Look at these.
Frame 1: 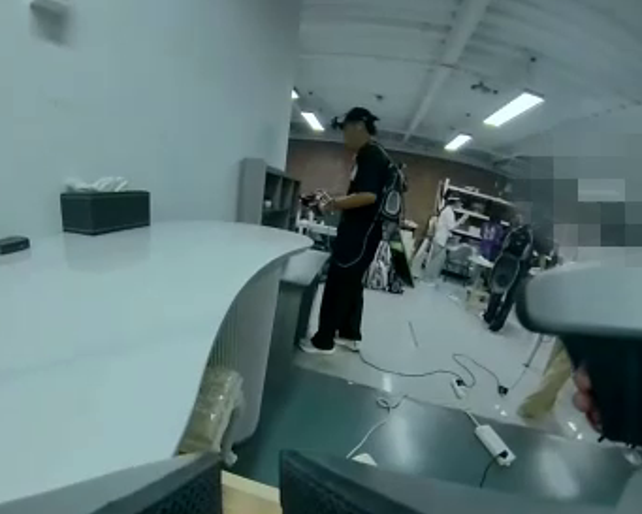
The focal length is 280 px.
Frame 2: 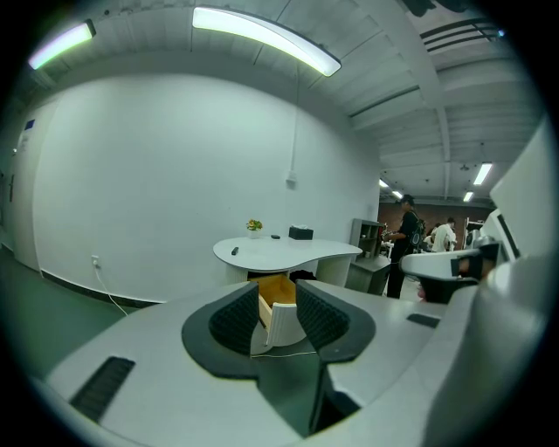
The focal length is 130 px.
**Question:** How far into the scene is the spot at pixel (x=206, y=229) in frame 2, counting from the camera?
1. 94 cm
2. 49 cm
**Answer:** 1

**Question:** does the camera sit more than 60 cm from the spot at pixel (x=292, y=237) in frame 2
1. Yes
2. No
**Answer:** 1

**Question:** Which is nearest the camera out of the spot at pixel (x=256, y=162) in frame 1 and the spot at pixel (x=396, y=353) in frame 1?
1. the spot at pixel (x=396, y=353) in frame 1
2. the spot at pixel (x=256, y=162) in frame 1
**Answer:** 2

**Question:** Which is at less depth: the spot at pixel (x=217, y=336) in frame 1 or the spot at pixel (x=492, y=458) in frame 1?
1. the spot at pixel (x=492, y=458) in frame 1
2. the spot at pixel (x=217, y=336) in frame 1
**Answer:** 2

